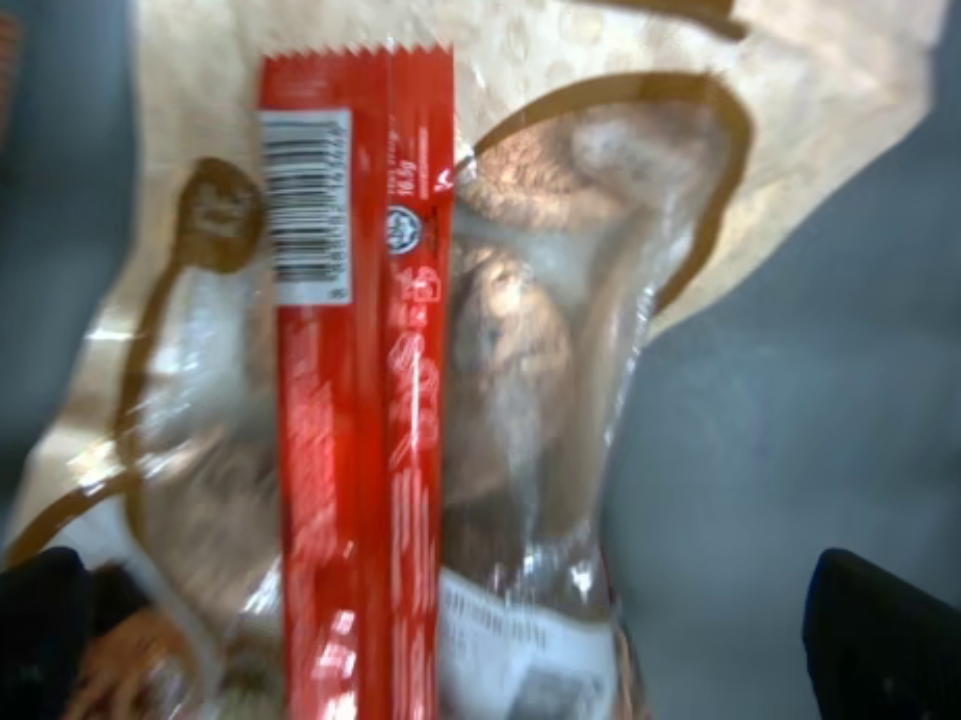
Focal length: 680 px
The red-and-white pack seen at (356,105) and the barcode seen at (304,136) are 1.0 centimetres apart.
